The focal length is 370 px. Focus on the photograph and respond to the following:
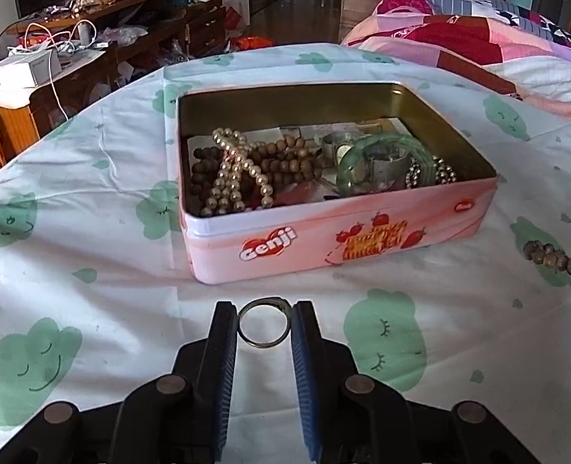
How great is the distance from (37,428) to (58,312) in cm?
12.5

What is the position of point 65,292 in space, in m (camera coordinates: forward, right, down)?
(0.171, -0.116, 0.033)

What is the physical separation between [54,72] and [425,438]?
121.0 centimetres

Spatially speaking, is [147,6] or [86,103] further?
[147,6]

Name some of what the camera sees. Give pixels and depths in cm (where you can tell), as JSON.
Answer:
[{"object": "thin metal ring", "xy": [263, 325]}, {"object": "green bangle", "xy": [381, 157]}, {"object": "brown bead bracelet", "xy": [547, 255]}, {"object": "pink open tin", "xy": [336, 251], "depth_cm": 20.6}, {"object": "patchwork quilt", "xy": [559, 61], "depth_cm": 60.4}, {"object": "cluttered wooden cabinet", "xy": [114, 49], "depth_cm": 115.3}]

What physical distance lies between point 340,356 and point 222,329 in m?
0.03

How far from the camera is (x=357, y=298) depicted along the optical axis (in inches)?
7.73

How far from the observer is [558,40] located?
3.210 ft

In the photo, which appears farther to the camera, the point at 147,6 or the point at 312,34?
the point at 312,34

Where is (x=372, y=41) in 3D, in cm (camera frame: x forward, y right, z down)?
(68.7, 18.7, -39.1)

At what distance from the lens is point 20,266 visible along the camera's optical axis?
0.572ft

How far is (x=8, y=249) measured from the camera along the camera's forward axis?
179 millimetres

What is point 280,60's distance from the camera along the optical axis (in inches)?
16.56

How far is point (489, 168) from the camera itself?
21.7 cm

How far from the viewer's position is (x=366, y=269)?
21.1 centimetres

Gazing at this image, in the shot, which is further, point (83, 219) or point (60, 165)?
point (60, 165)

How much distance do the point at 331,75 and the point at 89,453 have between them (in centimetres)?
40.6

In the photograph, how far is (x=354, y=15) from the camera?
271.9cm
